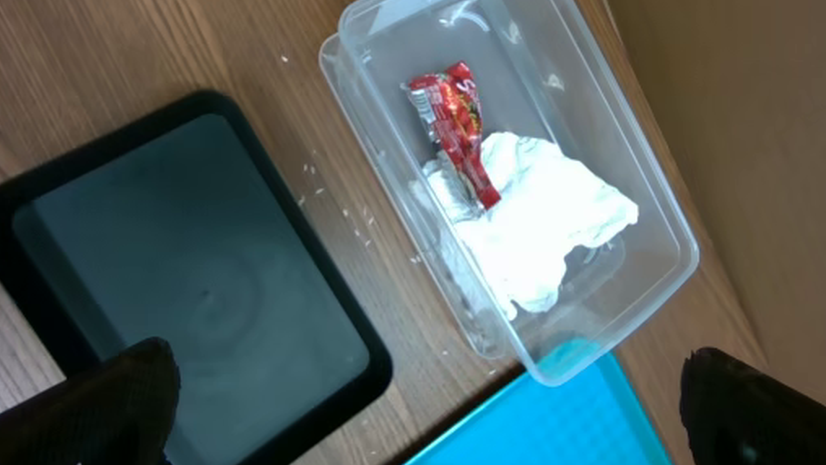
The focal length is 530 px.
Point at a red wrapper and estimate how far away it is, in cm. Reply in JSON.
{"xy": [443, 91], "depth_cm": 46.5}
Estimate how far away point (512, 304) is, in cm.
48.3
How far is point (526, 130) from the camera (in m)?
0.52
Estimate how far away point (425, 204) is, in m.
0.45
